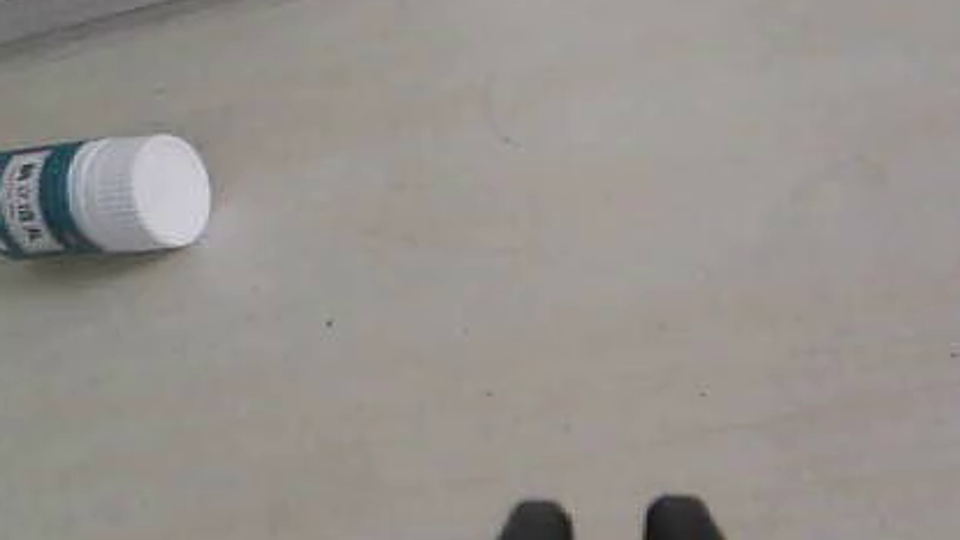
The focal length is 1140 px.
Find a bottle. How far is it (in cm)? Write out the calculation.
Pixel: (84, 198)
Edge pixels: (84, 140), (89, 254)
Apparent size = √((89 - 84)² + (254 - 140)²) = 114 px
Actual size ≈ 3.6 cm
Depth = focal length × actual size / apparent size = 1140 × 3.6 / 114 = 36.0 cm
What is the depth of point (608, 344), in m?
0.301
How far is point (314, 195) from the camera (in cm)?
37.5
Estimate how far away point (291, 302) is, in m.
0.347
